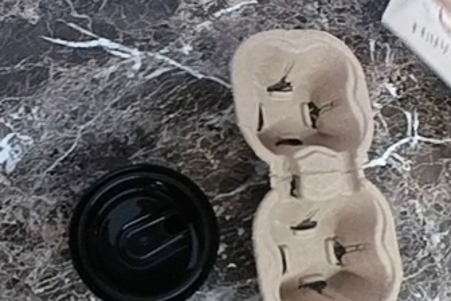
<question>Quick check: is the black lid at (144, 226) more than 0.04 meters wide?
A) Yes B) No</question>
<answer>A</answer>
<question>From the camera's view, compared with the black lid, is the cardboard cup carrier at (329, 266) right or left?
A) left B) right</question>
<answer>B</answer>
